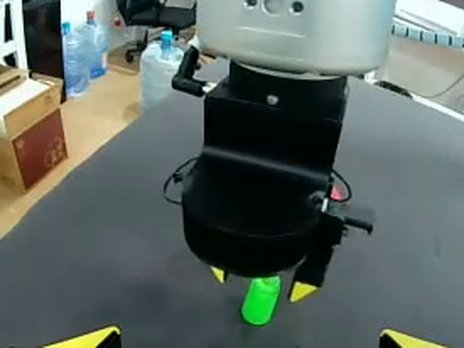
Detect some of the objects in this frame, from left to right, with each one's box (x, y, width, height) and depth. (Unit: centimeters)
large plastic water bottle: [62, 22, 27, 76], 211.6 cm
large plastic water bottle: [140, 30, 42, 80], 188.1 cm

